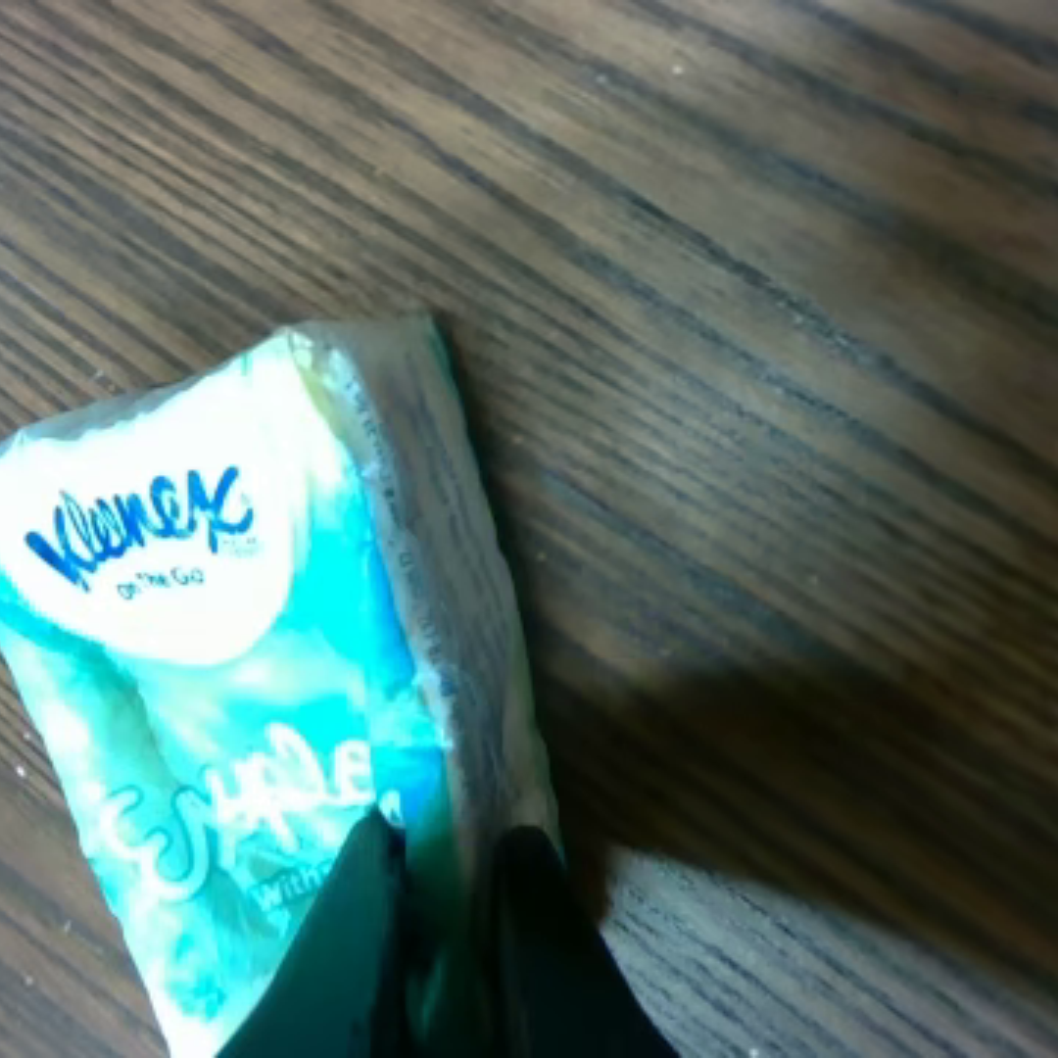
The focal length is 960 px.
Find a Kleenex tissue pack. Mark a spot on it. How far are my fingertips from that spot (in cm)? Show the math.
Where the fingertips would meet: pixel (477, 875), depth ≈ 9.5 cm
Kleenex tissue pack: pixel (216, 542), depth ≈ 8.6 cm
Forward = object depth − fingertip depth = 8.6 − 9.5 = -0.9 cm
Right of the fingertips ≈ -2.4 cm
Down from the fingertips ≈ -3.3 cm
Total distance = √(forward² + right² + down²) = √((-0.9)² + (-2.4)² + (-3.3)²) = 4.2 cm
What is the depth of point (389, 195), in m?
0.096
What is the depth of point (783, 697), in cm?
9.0
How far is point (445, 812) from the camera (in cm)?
8.3
